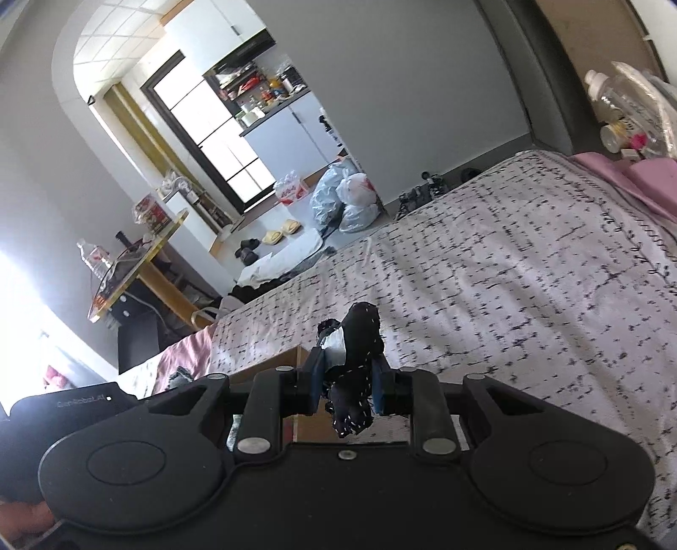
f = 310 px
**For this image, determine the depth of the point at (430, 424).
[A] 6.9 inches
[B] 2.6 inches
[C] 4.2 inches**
[B]

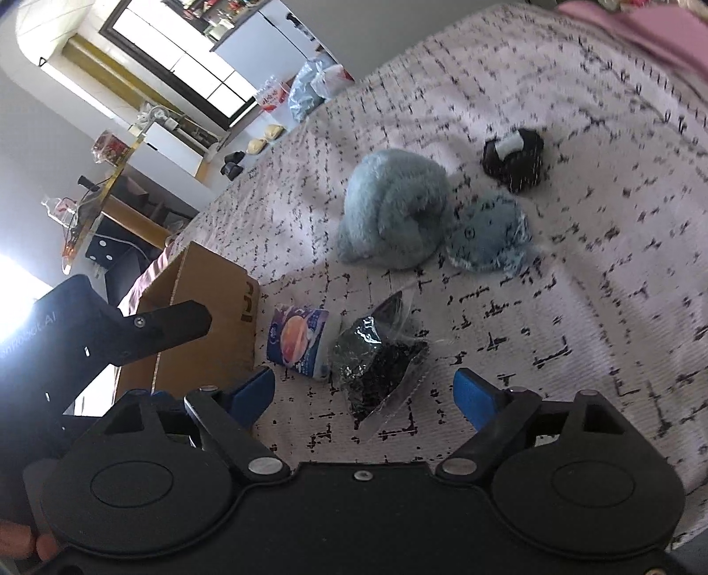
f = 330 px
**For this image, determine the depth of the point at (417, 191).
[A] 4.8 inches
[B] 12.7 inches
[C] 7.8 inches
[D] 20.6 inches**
[C]

